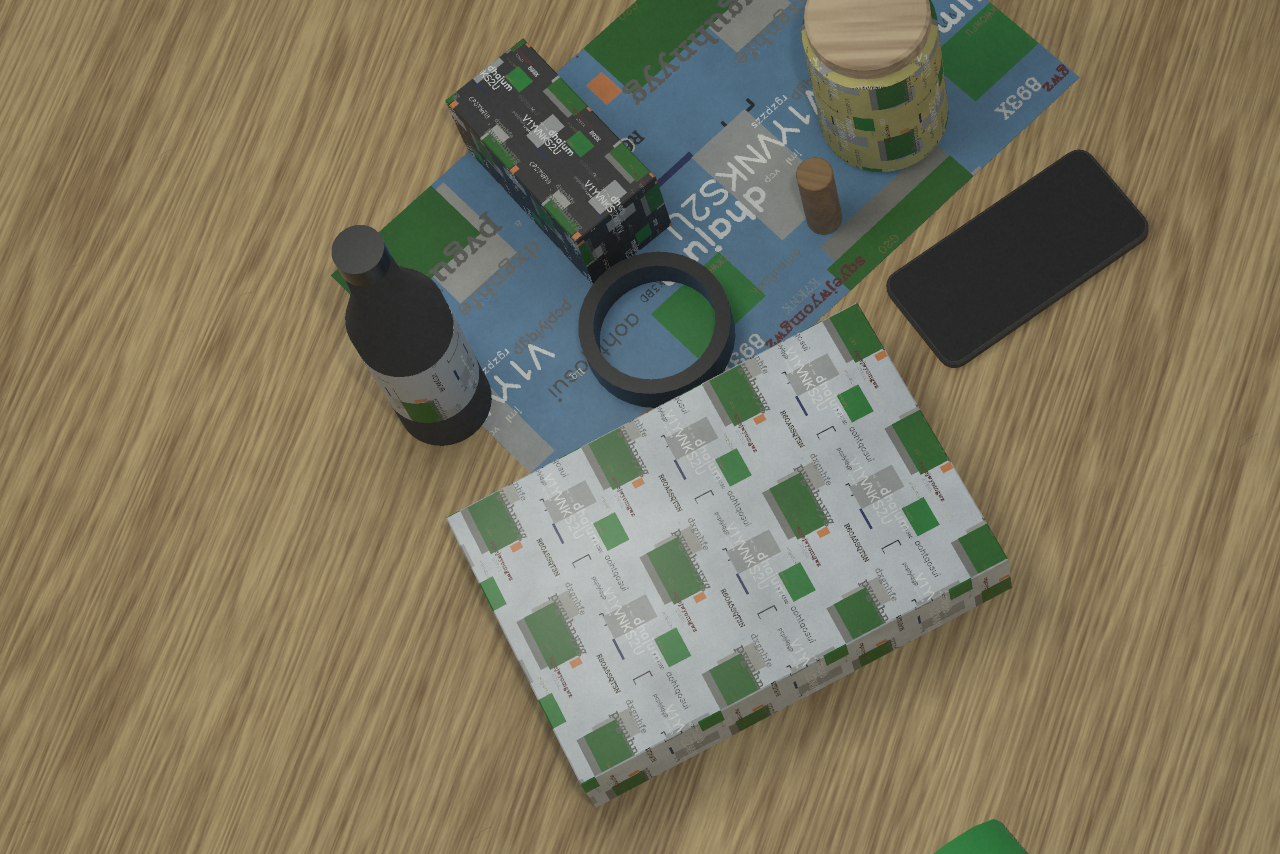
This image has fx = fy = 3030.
**If you measured the box @ (729, 554) with a tape, what would you get along its longest side, in centimetres? Just the number.**
28

**Is the breadth of the box @ (729, 554) smaller than 10 cm?**
no

**Camera distance of the box @ (729, 554), in centimetres? Just the number.**
177

**Find the true width of the roll of tape @ (631, 279). [centimetres] Just the number.**
9

**What distance is the jar @ (876, 79) from the camera at, in centimetres? Just the number.**
179

**How far into the scene is the roll of tape @ (631, 279), counting from the camera, in centimetres? Just the number.**
189

